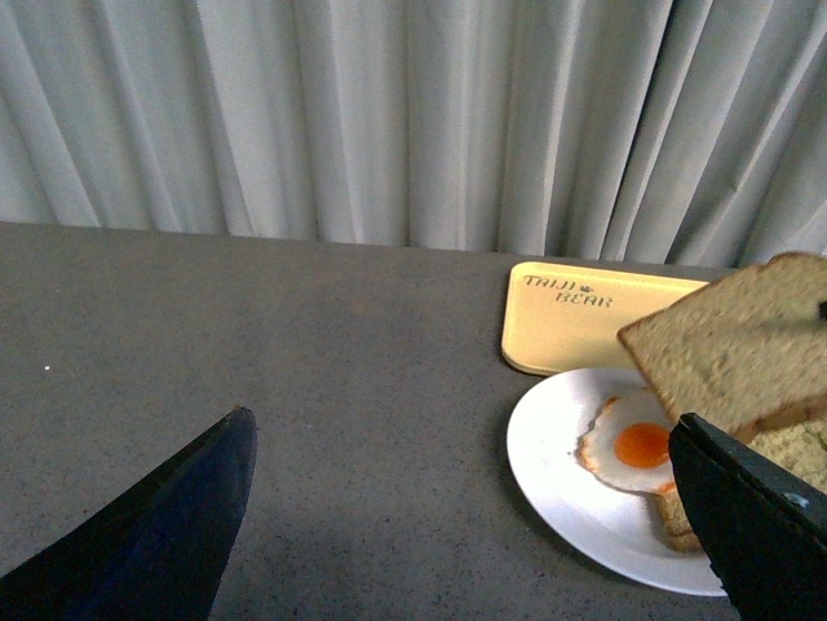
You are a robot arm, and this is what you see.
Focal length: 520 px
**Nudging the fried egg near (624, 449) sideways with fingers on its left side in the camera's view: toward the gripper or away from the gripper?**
away from the gripper

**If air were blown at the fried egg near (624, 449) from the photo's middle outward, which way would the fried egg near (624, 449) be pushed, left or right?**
right

